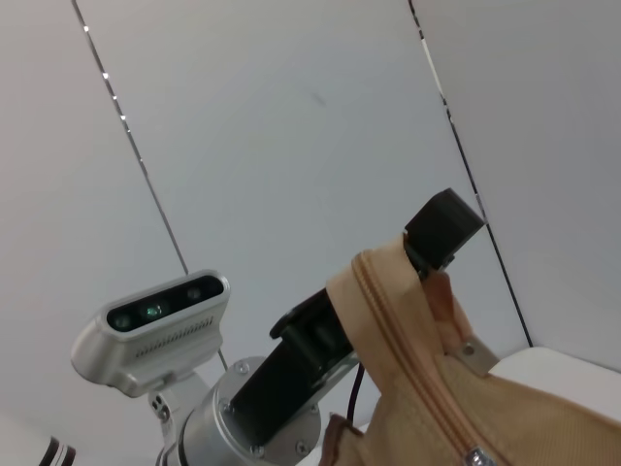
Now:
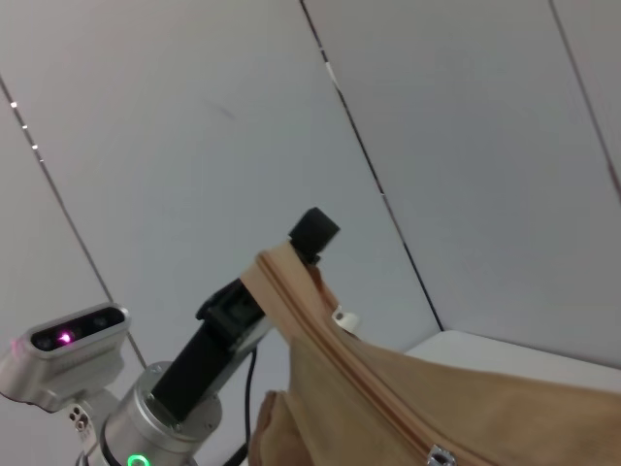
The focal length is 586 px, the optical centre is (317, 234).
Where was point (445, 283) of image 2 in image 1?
[540, 296]
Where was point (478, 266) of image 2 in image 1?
[583, 282]
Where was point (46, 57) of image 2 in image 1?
[140, 27]
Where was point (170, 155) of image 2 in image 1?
[256, 136]
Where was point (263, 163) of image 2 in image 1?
[351, 151]
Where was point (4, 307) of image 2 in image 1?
[82, 279]
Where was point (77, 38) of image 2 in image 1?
[172, 8]
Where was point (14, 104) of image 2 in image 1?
[105, 75]
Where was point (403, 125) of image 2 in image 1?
[510, 119]
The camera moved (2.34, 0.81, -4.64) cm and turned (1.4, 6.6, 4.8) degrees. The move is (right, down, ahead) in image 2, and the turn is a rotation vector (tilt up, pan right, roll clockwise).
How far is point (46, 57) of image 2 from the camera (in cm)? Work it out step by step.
Match in image 1: (140, 27)
Lens distortion: small
Without the rotation = (140, 27) rotated by (-1.4, -6.6, -4.8) degrees = (48, 53)
Disparity in y = 53 - 57 = -4 px, too small to triangulate
Estimated depth ≈ 72.8 cm
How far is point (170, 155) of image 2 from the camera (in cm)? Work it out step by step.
Match in image 1: (256, 136)
Lens distortion: small
Without the rotation = (256, 136) rotated by (-1.4, -6.6, -4.8) degrees = (179, 157)
Disparity in x = 179 - 170 = 9 px, too small to triangulate
Estimated depth ≈ 78.0 cm
